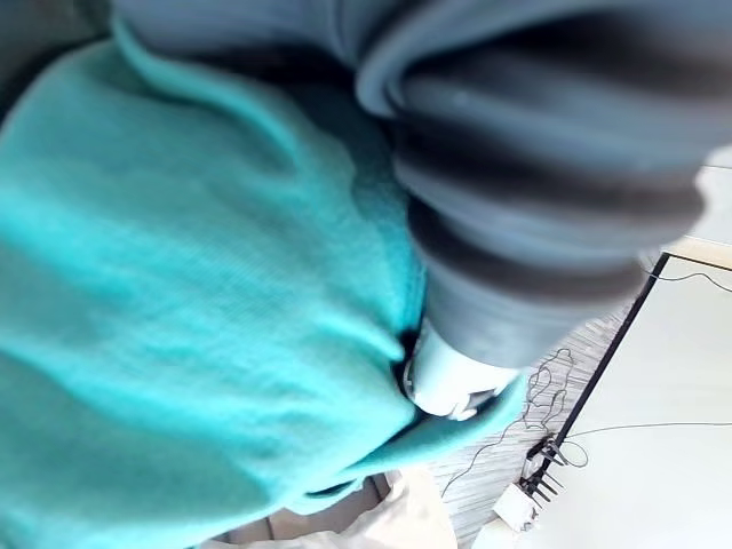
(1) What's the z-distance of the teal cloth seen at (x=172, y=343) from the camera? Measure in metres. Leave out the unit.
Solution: 0.059
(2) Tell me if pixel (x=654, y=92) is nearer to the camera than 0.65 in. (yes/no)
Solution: No
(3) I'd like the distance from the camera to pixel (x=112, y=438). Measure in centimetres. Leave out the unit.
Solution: 6.0
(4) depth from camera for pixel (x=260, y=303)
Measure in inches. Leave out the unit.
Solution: 2.4
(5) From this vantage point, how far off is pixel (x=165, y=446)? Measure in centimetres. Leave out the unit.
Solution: 6.3
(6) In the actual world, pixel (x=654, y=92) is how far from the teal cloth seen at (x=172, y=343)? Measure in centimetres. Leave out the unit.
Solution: 7.7
